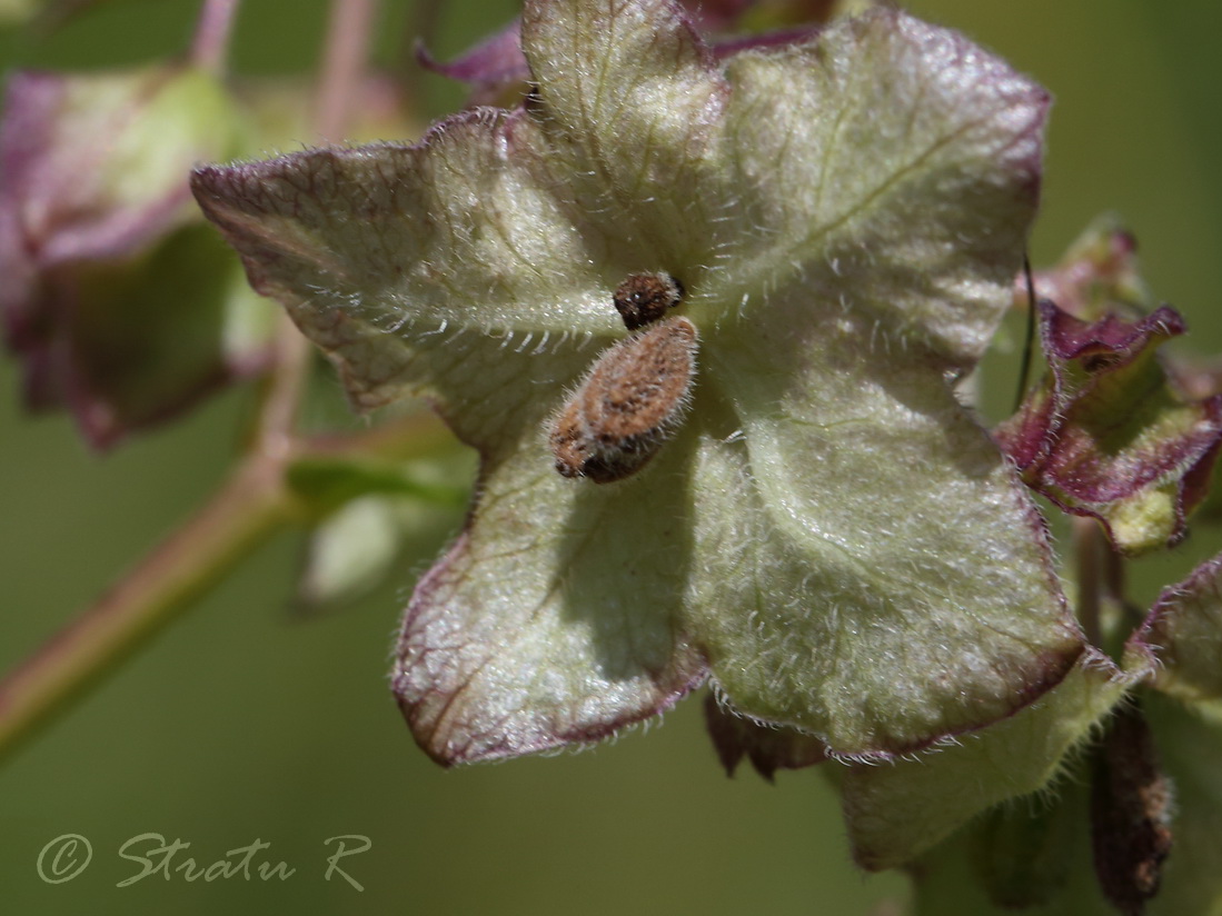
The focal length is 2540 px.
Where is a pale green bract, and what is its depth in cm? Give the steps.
Position in the image: (786, 402)
Edges: (528, 1), (929, 743)
Apparent span = √((929 − 528)² + (743 − 1)²) = 843 px
Actual span ≈ 1.9 cm
Depth = focal length × actual span / apparent span = 2540 × 1.9 / 843 = 5.7 cm
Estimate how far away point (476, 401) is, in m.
0.060
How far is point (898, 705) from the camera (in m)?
0.056
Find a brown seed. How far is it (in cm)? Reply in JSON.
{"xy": [626, 404], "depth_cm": 5.6}
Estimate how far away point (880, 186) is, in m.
0.054
